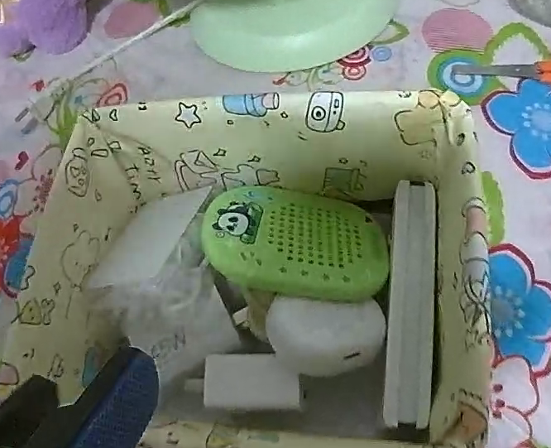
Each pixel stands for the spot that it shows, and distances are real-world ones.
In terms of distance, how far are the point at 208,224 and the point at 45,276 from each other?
8.3 cm

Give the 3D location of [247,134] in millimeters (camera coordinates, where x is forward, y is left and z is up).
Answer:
(245, 14, 43)

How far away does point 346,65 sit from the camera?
14.34 inches

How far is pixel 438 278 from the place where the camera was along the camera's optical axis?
0.737 feet

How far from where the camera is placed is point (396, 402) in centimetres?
20.3

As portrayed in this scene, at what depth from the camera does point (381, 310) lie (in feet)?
0.754

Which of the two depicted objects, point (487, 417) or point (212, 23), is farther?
point (212, 23)

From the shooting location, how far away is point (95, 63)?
0.419 meters

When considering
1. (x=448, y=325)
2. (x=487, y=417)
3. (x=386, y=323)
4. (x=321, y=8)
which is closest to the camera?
(x=487, y=417)

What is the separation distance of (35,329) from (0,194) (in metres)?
0.212

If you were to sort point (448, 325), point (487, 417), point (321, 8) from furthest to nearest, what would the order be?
point (321, 8) > point (448, 325) > point (487, 417)

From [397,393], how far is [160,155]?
0.549 feet

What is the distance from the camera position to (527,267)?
0.269m

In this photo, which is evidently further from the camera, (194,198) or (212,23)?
(212,23)

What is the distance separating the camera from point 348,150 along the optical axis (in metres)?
0.244

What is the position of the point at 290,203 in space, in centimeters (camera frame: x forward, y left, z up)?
(26.7, -0.8, 1.1)

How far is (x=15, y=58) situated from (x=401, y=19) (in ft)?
1.252

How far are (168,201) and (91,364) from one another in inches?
3.87

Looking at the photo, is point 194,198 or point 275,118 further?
point 194,198

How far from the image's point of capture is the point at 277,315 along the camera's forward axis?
0.726 ft

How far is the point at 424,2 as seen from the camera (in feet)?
1.266

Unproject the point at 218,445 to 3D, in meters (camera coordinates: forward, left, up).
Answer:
(0.165, 0.022, -0.076)

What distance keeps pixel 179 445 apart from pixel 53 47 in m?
0.403
